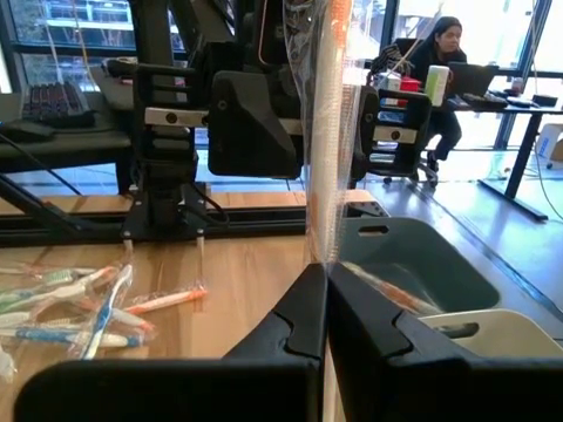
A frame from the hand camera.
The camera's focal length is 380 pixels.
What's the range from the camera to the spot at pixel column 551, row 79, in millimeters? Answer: ~3708 mm.
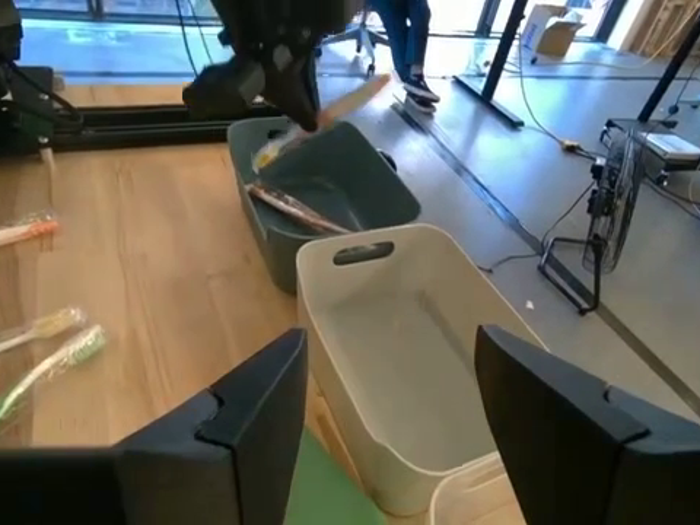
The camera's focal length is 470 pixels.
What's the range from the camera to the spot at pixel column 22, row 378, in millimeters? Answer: ~317 mm.
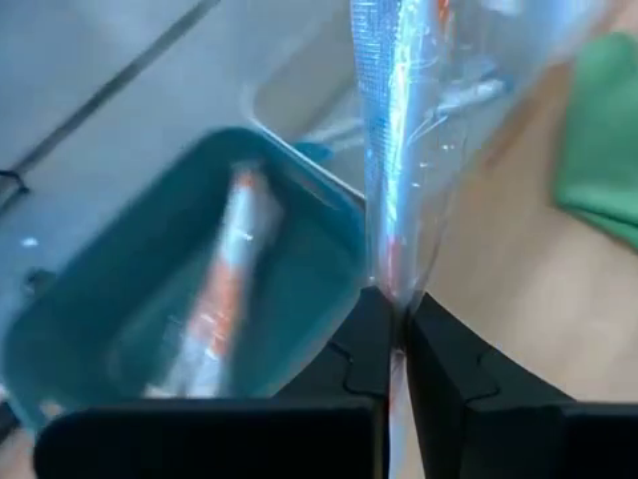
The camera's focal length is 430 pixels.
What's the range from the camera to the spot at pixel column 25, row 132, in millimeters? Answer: ~1662 mm.
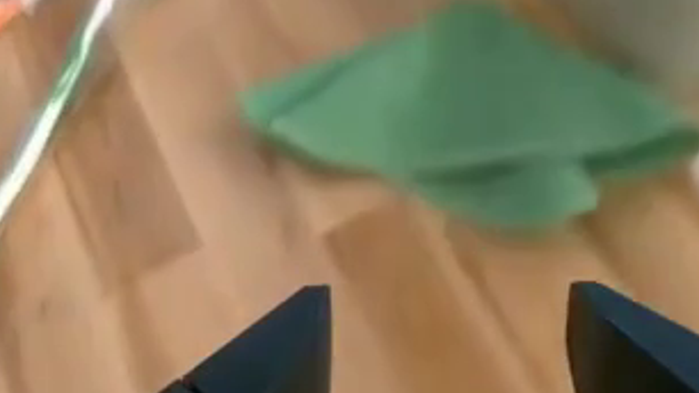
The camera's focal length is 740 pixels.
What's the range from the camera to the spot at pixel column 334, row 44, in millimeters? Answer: ~346 mm.
